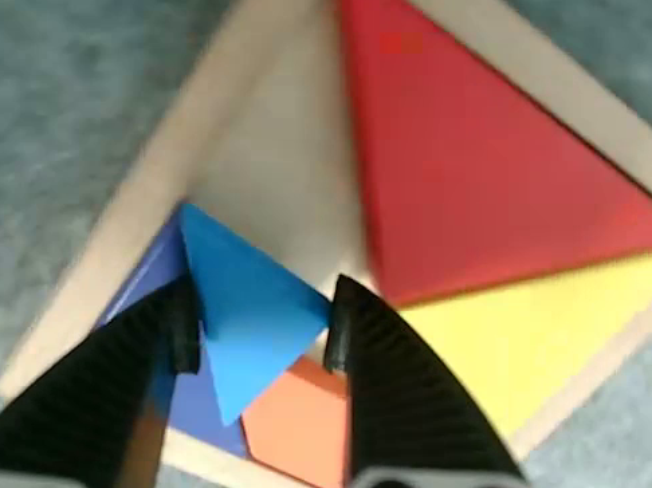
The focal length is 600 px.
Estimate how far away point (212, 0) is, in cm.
11.1
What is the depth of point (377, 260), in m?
0.126
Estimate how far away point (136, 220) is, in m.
0.116
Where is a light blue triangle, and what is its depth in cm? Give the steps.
Pixel: (263, 315)
Endpoints: (204, 314), (316, 291)
Size in pixels = sqrt((316 - 204)**2 + (314 - 291)**2) = 114 px
True size ~ 2.2 cm
Depth = focal length * true size / size in pixels = 600 * 2.2 / 114 = 11.6 cm
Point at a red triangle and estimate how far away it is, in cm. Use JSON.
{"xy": [484, 195], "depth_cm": 12.1}
